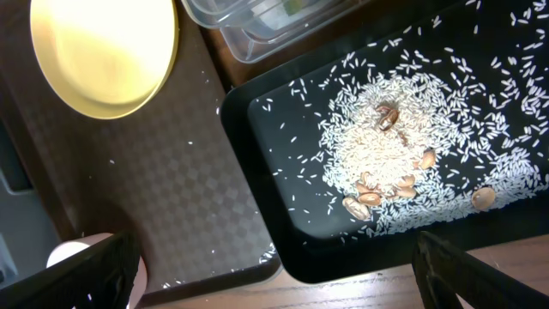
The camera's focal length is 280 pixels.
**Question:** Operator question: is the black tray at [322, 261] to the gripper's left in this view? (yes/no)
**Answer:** no

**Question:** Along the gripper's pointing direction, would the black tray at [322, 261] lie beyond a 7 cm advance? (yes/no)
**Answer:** yes

